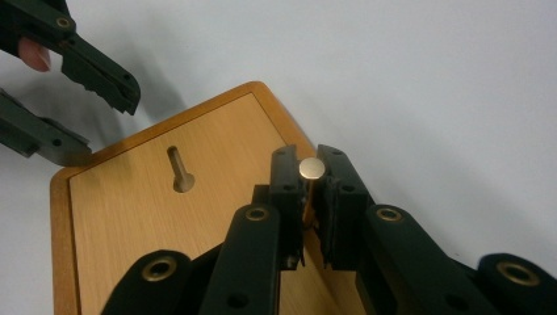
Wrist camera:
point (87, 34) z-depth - 24.3 centimeters.
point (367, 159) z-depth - 14.8 centimeters.
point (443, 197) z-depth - 13.3 centimeters.
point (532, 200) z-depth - 12.7 centimeters.
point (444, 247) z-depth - 12.1 centimeters.
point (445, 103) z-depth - 16.0 centimeters.
